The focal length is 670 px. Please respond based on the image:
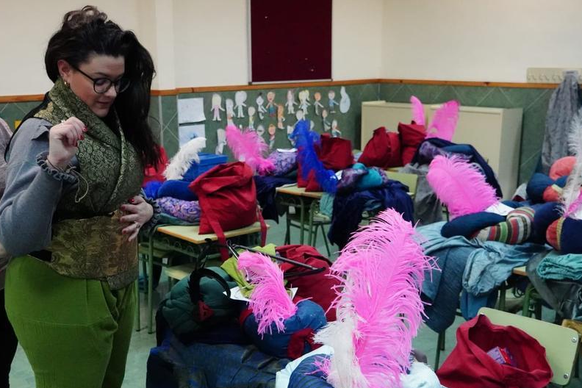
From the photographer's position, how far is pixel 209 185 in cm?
361

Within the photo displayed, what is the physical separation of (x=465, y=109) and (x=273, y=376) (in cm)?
645

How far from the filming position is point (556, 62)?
24.4 feet

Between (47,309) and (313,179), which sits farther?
(313,179)

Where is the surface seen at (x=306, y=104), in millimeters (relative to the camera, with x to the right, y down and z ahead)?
(185, -1103, 8348)

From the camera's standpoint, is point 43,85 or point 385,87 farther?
point 385,87

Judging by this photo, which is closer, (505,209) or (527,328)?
(527,328)

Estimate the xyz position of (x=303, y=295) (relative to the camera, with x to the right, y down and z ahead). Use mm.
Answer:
(40, 337, 2217)

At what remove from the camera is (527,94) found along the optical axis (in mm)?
7689

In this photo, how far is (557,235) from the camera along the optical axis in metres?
2.94

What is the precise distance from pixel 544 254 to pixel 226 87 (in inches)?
202

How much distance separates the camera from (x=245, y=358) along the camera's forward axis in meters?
1.95

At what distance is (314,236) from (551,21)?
413cm

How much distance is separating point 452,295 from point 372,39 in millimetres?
6553

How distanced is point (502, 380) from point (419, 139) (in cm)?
345

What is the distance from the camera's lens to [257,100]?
7.89 meters

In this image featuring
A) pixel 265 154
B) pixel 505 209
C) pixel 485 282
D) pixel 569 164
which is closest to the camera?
pixel 485 282

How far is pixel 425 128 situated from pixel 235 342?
13.2 feet

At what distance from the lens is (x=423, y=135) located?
212 inches

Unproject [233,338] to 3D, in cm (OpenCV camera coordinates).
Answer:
(-18, 44, 203)

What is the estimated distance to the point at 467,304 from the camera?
9.99ft

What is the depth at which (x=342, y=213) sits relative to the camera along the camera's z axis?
442cm

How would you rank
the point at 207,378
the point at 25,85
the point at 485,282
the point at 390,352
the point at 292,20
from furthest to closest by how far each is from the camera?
the point at 292,20 > the point at 25,85 > the point at 485,282 > the point at 207,378 > the point at 390,352
